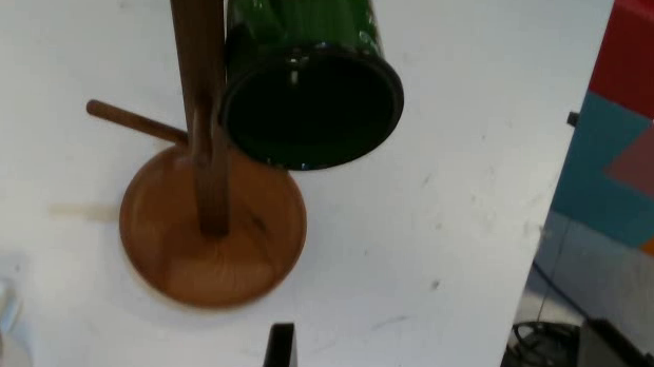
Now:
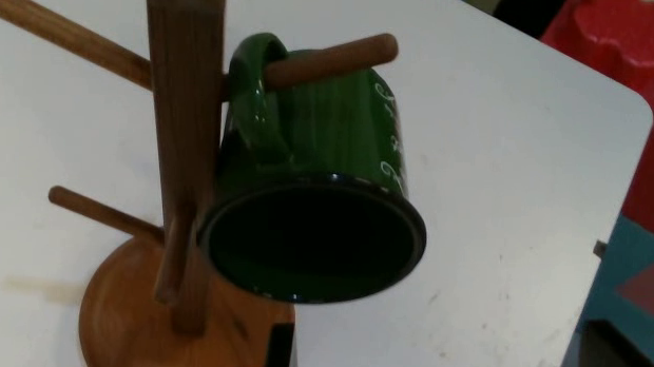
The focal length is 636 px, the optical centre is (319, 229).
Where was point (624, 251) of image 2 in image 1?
[607, 132]
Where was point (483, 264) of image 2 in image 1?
[468, 145]
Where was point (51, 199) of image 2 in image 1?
[89, 111]
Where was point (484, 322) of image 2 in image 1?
[473, 195]
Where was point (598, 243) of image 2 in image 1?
[571, 114]
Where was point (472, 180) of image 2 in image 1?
[451, 72]
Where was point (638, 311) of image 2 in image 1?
[626, 189]
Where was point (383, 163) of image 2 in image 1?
[361, 33]
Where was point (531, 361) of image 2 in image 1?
[517, 223]
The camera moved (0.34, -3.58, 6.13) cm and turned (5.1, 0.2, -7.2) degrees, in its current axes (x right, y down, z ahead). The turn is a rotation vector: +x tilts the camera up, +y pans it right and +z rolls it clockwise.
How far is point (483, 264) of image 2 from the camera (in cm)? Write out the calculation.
In image 1: (468, 145)
Lens distortion: small
With the camera's turn undone = (468, 145) rotated by (-5.1, -0.2, 7.2) degrees = (470, 221)
Parallax in y = 221 - 264 = -43 px
Pixels from centre = 221 - 229 = -8 px
Depth = (focal length · move down - pixels from centre · move ahead) / parallax = (636 · (-3.58) - (-8) · 6.13) / (-43) = (-2276.88 - (-49.04)) / (-43) = -2227.84 / (-43) = 51.8 cm
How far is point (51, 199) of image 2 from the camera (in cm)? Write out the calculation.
In image 1: (89, 111)
Lens distortion: small
With the camera's turn undone = (89, 111) rotated by (-5.1, -0.2, 7.2) degrees = (103, 141)
Parallax in y = 141 - 199 = -58 px
Pixels from centre = 141 - 229 = -88 px
Depth = (focal length · move down - pixels from centre · move ahead) / parallax = (636 · (-3.58) - (-88) · 6.13) / (-58) = (-2276.88 - (-539.44)) / (-58) = -1737.44 / (-58) = 30.0 cm
